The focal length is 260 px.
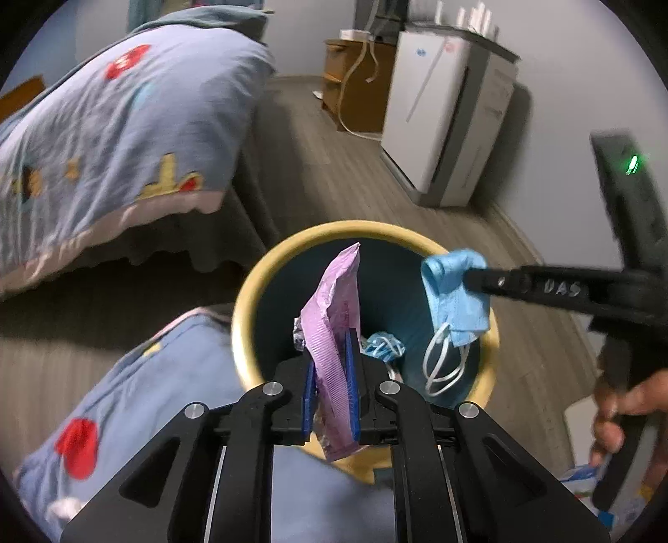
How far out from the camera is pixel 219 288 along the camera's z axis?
1.768 feet

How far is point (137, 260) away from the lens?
1.166ft

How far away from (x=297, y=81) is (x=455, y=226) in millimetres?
2419

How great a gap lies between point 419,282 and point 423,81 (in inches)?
26.30

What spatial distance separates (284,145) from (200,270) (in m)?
0.83

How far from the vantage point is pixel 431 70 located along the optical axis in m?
0.53

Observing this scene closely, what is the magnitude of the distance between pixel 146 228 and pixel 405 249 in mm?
398

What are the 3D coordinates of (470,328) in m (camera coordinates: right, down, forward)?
(0.103, 0.039, 0.172)

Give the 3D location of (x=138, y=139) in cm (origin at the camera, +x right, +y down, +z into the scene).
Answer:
(-19.4, -13.5, 17.2)

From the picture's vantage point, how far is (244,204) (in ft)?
1.28

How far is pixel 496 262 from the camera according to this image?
68.1cm

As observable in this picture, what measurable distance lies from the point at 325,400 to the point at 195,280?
56.2 cm

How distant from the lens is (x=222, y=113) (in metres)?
0.19

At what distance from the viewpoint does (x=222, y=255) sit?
42.4cm

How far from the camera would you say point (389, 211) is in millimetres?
765

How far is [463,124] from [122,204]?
0.79m

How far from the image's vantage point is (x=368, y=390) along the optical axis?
73mm

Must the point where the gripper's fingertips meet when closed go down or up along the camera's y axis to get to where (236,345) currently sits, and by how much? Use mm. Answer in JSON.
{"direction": "down", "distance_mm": 23}

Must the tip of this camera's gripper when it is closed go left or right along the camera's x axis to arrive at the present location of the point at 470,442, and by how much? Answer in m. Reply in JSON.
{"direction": "right", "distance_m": 0.033}

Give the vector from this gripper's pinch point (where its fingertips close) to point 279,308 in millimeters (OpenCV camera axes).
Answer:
(-60, 1, 149)

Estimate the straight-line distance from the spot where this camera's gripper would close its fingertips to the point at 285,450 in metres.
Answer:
0.12

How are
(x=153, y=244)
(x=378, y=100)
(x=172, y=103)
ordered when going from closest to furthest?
(x=172, y=103) → (x=153, y=244) → (x=378, y=100)

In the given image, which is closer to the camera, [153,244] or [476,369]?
[476,369]

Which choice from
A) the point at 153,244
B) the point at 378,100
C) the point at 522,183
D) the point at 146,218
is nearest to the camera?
the point at 146,218

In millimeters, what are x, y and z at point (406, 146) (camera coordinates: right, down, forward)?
(250, -448, 787)

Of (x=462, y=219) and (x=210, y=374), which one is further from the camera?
(x=462, y=219)

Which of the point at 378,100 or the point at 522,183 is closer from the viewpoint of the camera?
the point at 522,183
